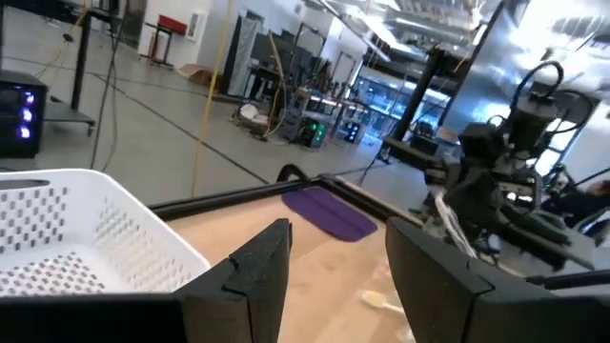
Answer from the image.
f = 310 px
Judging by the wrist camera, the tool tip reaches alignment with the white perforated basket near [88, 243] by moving down.
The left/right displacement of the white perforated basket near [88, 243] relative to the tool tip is 24.1 centimeters left.
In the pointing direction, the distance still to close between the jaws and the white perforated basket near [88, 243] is 18.0 centimeters.
